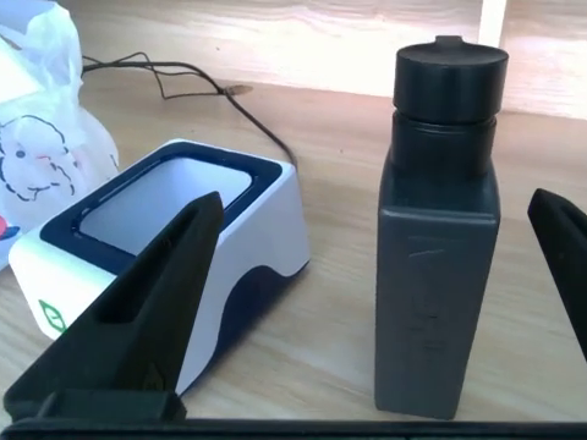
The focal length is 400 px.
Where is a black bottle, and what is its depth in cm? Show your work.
Pixel: (439, 202)
Edge pixels: (379, 223), (497, 231)
Span in the image = sqrt((497 - 379)**2 + (231 - 223)**2) = 118 px
Real span ~ 3.2 cm
Distance = focal length * real span / span in the image = 400 * 3.2 / 118 = 10.8 cm
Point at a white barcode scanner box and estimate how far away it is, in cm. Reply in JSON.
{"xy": [72, 254], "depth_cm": 16.6}
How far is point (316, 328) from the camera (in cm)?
20.2
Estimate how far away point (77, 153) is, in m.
0.285
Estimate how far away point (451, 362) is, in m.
0.139
